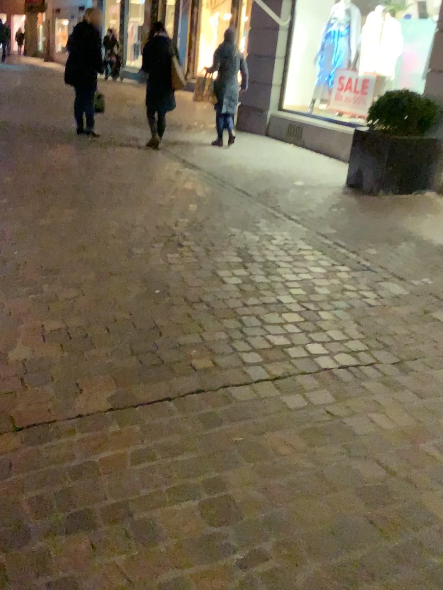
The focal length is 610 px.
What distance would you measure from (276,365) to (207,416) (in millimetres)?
505

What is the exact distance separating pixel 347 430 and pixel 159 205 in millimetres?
3013

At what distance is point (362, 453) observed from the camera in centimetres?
211

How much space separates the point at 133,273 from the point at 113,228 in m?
0.85

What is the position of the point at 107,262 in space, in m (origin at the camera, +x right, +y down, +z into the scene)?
(-0.67, -0.19, 3.55)

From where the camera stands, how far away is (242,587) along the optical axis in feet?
5.13

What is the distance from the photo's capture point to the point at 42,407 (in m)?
2.19

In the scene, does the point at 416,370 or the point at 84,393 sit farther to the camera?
the point at 416,370

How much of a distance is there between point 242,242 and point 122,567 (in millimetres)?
2854

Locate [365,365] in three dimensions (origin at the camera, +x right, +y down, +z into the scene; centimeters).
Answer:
(64, 31, 272)

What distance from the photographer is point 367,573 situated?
5.40 ft

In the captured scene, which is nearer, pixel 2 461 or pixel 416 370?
pixel 2 461

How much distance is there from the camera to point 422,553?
1725mm

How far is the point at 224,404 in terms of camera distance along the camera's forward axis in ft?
7.56

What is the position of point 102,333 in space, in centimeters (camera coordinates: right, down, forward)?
(-54, 17, 273)

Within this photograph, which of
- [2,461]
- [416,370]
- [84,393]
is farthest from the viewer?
[416,370]

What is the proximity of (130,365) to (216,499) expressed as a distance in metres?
0.82

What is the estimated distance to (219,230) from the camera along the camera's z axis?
4384 mm

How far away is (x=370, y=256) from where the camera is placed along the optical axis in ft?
14.2

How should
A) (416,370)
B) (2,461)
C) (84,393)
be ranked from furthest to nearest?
(416,370) → (84,393) → (2,461)

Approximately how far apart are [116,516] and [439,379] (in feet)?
5.19

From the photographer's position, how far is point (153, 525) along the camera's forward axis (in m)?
1.73
